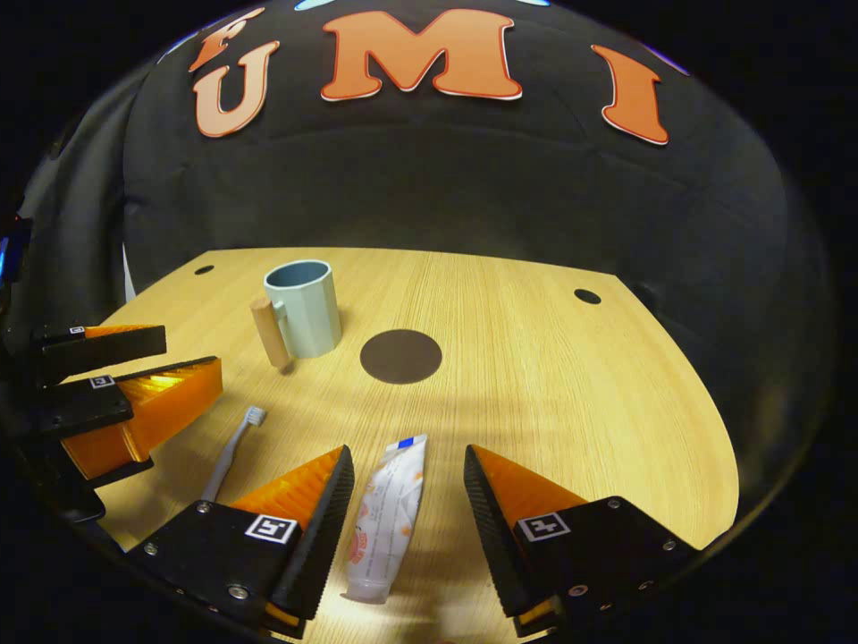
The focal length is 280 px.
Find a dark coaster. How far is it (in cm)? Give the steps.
Location: (399, 351)
Endpoints: (360, 356), (441, 356)
Size in pixels = 441 - 360 = 81 px
Physical size ≈ 9.1 cm
Depth = focal length * physical size / size in pixels = 280 * 9.1 / 81 = 31.5 cm
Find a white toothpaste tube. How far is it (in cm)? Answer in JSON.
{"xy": [391, 499], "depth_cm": 16.8}
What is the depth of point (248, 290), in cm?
44.9
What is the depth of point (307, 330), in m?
0.29
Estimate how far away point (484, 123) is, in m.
0.35
